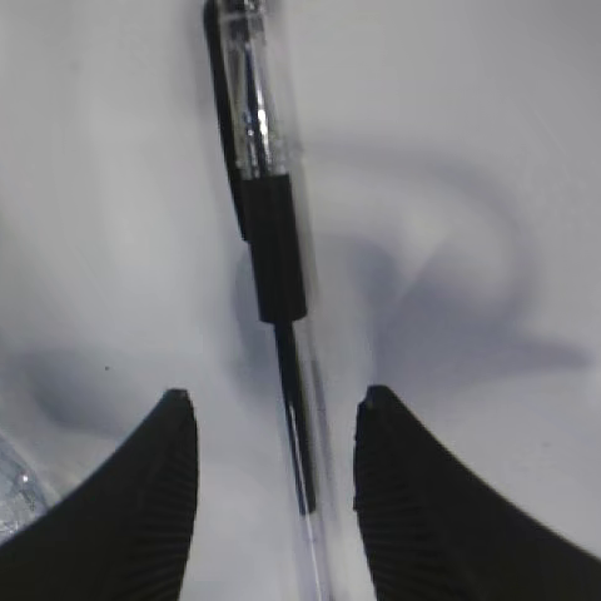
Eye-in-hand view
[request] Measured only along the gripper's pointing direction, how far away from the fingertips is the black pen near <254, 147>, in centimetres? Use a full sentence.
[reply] The fingertips would draw level with the black pen near <254, 147> after a forward move of 2.2 centimetres.
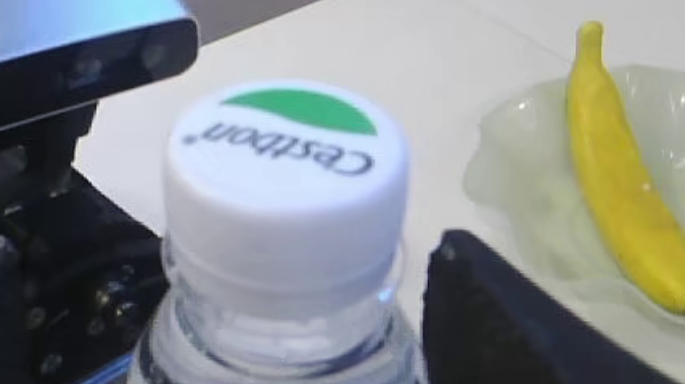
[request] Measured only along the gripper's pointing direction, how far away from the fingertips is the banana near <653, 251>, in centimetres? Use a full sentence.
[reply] The fingertips would draw level with the banana near <653, 251> after a forward move of 26.1 centimetres.
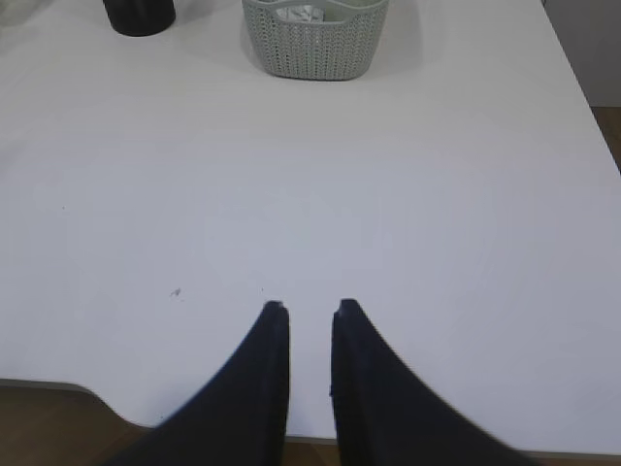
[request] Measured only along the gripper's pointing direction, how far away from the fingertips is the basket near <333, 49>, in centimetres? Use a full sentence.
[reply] The fingertips would draw level with the basket near <333, 49> after a forward move of 41.0 centimetres.
